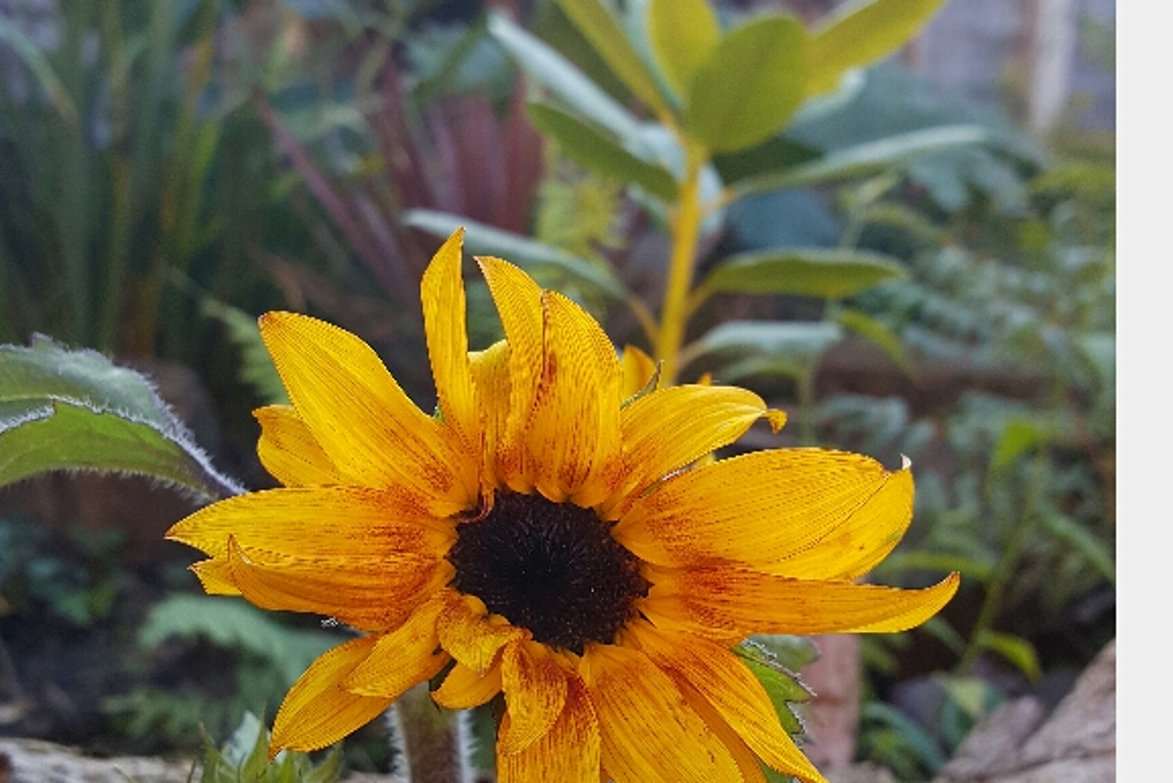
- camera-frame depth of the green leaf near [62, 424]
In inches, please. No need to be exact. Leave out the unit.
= 13
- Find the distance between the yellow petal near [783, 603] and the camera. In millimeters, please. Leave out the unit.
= 309
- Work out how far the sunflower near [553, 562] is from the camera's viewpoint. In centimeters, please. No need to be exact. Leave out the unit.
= 31
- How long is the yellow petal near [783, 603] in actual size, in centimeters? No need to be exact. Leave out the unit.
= 5
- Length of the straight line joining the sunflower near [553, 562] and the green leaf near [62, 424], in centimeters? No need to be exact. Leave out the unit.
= 9
